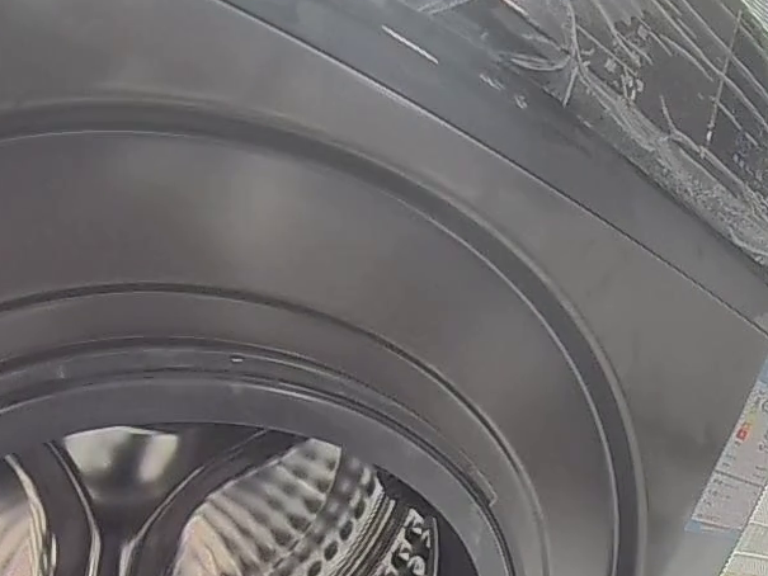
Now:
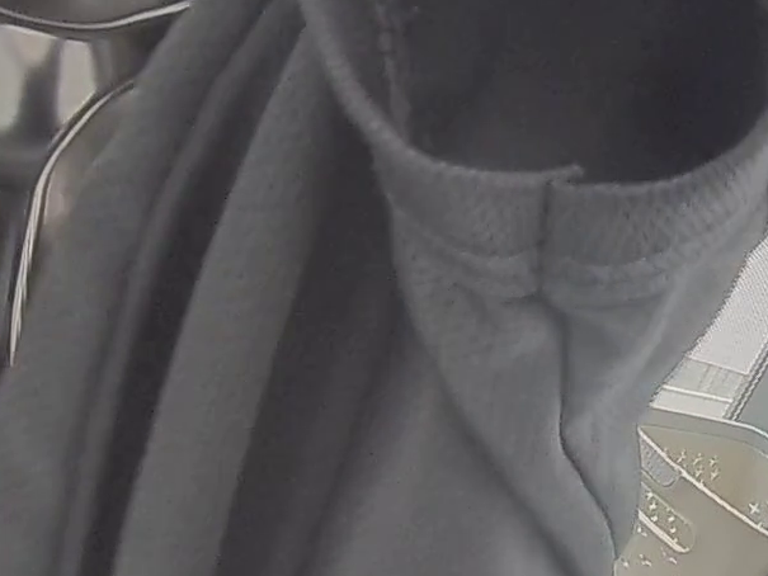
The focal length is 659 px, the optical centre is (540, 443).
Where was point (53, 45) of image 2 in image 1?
[145, 427]
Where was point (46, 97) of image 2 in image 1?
[139, 466]
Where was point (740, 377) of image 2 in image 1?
out of view
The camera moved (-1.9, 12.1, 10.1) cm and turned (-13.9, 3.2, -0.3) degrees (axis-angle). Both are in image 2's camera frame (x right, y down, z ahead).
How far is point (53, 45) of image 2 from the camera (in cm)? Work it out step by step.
In image 1: (145, 427)
Lens distortion: too large to triangulate
Depth ≈ 29.5 cm
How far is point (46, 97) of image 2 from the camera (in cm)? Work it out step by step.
In image 1: (139, 466)
Lens distortion: too large to triangulate
Depth ≈ 31.1 cm
